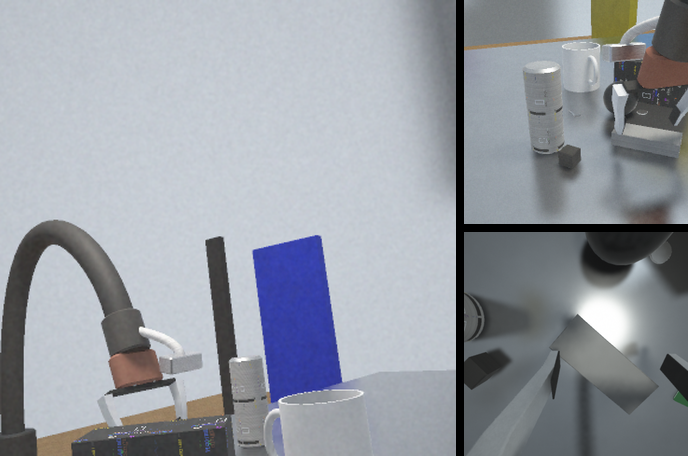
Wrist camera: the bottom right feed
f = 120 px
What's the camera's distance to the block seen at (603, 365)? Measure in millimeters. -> 109mm.
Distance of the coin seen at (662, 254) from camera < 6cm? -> No.
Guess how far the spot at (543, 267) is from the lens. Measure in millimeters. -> 117mm.
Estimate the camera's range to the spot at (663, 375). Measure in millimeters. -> 134mm.
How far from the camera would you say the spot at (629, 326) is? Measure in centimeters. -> 12.6cm.
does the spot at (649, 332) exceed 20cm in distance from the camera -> No.
